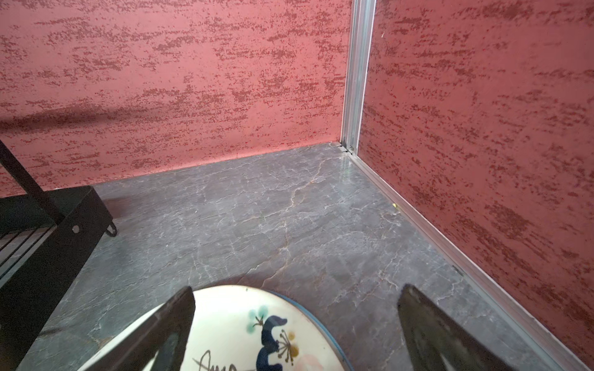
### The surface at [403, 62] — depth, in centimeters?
About 34.2 cm from the camera.

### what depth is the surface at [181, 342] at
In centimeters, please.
About 8.8 cm.

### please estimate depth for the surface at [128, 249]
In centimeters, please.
Maybe 27.1 cm.

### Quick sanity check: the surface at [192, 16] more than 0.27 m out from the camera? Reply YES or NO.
YES

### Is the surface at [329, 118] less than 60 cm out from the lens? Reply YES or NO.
YES

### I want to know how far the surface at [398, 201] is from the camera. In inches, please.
Looks like 14.0 in.

